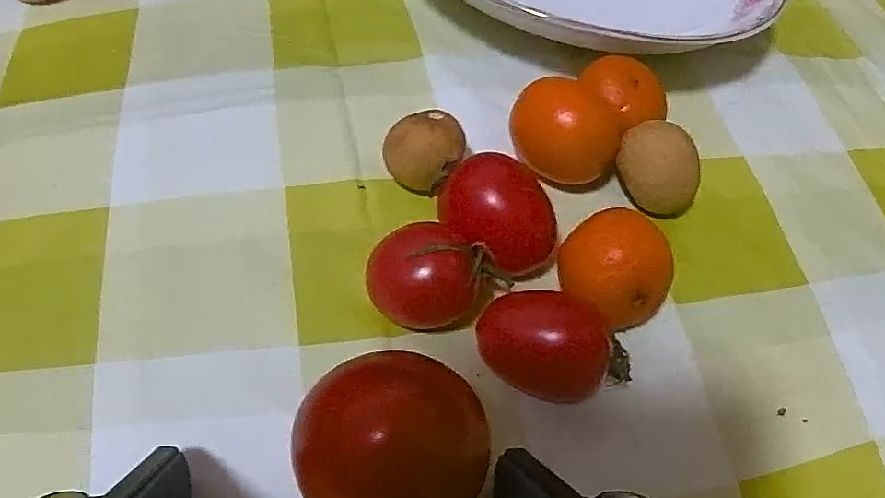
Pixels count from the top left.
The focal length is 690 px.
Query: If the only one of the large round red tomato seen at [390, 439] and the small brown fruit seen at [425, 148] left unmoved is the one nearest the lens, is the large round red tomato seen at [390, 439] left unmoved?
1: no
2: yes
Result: 2
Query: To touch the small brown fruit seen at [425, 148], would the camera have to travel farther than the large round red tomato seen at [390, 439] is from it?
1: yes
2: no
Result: 1
